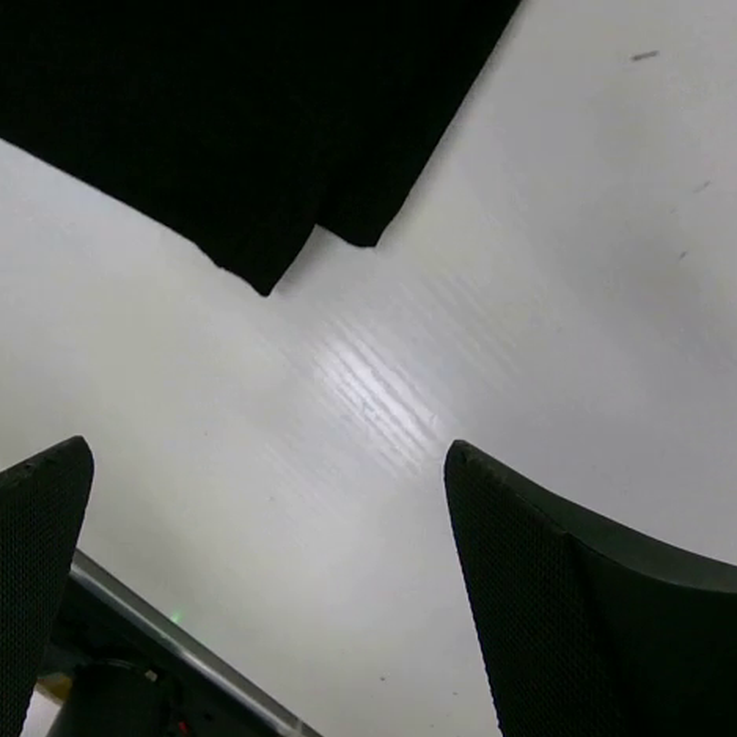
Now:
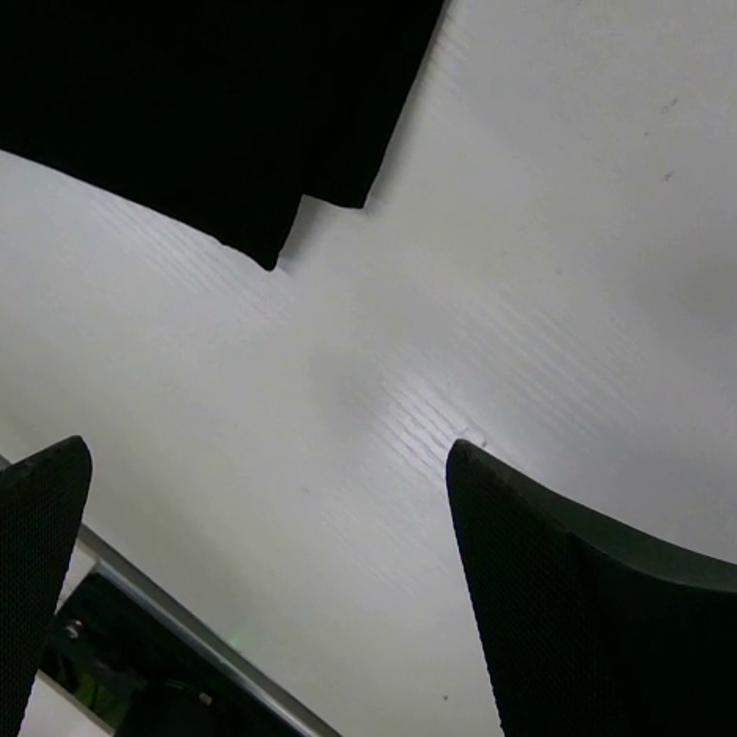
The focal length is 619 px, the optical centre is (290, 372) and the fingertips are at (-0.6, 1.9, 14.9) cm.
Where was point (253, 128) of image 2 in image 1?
[268, 144]
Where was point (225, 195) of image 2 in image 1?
[228, 214]
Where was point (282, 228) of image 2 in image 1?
[286, 255]
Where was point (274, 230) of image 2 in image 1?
[277, 256]
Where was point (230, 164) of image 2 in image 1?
[237, 180]
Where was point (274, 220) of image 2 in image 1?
[279, 247]
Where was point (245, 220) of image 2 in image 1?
[250, 242]
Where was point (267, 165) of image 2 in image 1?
[280, 189]
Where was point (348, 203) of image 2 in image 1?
[360, 241]
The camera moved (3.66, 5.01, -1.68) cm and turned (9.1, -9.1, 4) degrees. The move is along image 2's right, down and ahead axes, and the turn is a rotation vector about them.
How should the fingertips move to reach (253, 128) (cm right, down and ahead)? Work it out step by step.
Same point in image 1: (268, 144)
Lens distortion: small
With the camera's turn undone = (268, 144) rotated by (-9.1, 9.1, -4) degrees = (354, 248)
Disparity in y = 248 - 128 = 120 px
Pixels from centre = 248 - 372 = -124 px
Depth = (focal length * move down - pixels from centre * move ahead) / disparity = (619 * 5.01 - (-124) * (-1.68)) / 120 = (3101.19 - 208.32) / 120 = 2892.87 / 120 = 24.1 cm
Right of the camera = (x - centre x) * depth / focal length = (253 - 290) * 24.1 / 619 = -1.4 cm
Down from the camera = (y - centre y) * depth / focal length = (128 - 372) * 24.1 / 619 = -9.5 cm
From the fingertips = (right, down, depth) - fingertips = (-1.4, -9.5, 24.1) - (-0.6, 1.9, 14.9) = (-0.8, -11.4, 9.2) cm
Would closing now pinch that exact spot? no
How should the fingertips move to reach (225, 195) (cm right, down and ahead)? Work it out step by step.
Same point in image 1: (228, 214)
Lens distortion: small
With the camera's turn undone = (228, 214) rotated by (-9.1, 9.1, -4) degrees = (320, 317)
Disparity in y = 317 - 195 = 122 px
Pixels from centre = 317 - 372 = -55 px
Depth = (focal length * move down - pixels from centre * move ahead) / disparity = (619 * 5.01 - (-55) * (-1.68)) / 122 = (3101.19 - 92.4) / 122 = 3008.79 / 122 = 24.7 cm
Right of the camera = (x - centre x) * depth / focal length = (225 - 290) * 24.7 / 619 = -2.6 cm
Down from the camera = (y - centre y) * depth / focal length = (195 - 372) * 24.7 / 619 = -7.1 cm
From the fingertips = (right, down, depth) - fingertips = (-2.6, -7.1, 24.7) - (-0.6, 1.9, 14.9) = (-2.0, -9.0, 9.8) cm
Would closing now pinch that exact spot? no
